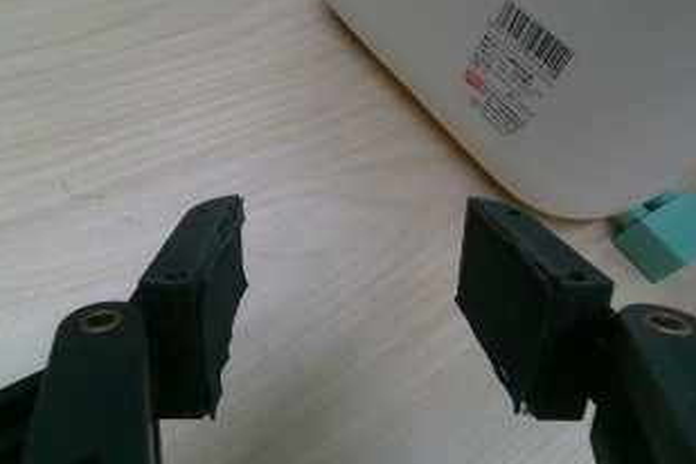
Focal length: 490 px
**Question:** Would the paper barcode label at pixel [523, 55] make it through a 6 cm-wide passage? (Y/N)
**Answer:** Y

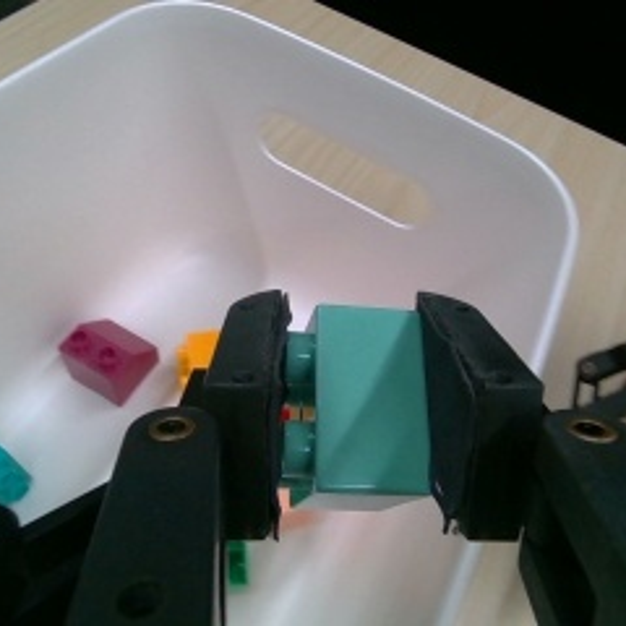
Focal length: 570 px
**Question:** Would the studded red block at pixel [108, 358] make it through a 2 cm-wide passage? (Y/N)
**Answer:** N

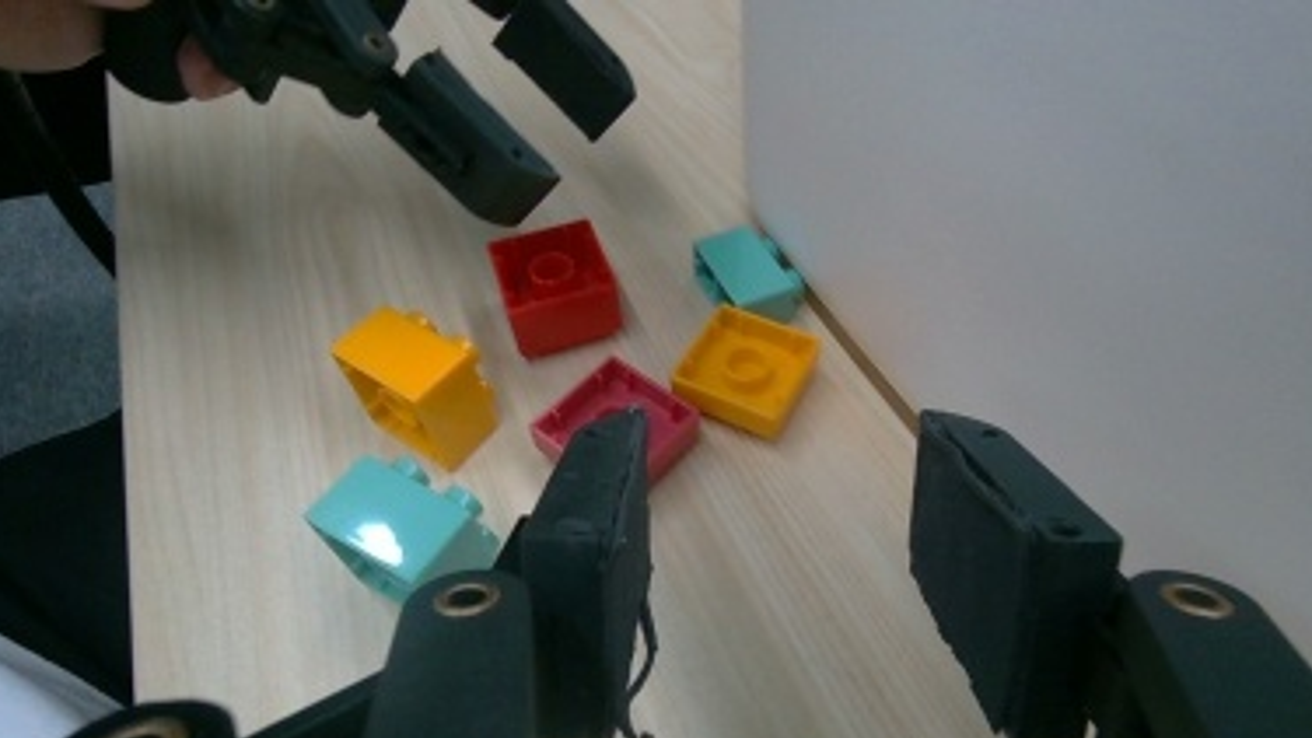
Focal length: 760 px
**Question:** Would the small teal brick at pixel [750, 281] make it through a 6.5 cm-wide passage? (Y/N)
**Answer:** Y

